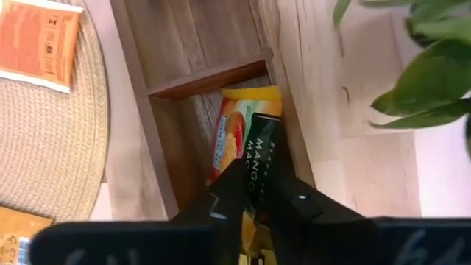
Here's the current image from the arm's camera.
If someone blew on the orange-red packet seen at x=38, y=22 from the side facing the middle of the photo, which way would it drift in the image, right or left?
left
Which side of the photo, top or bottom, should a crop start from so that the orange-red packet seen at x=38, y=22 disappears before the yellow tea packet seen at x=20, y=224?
top
